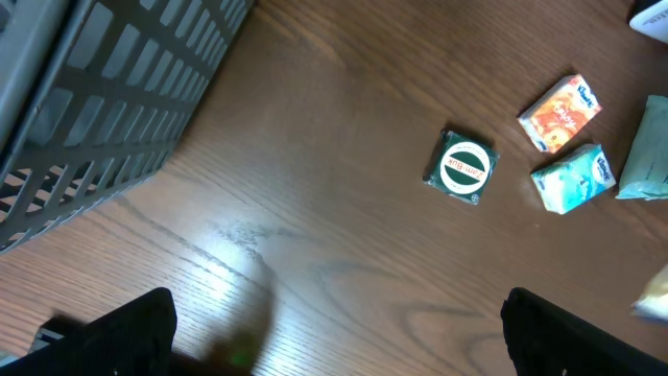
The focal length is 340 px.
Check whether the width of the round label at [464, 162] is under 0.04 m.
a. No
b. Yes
a.

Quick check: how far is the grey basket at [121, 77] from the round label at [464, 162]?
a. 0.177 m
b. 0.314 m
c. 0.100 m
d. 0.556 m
b.

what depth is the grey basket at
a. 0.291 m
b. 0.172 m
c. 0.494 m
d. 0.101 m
b.

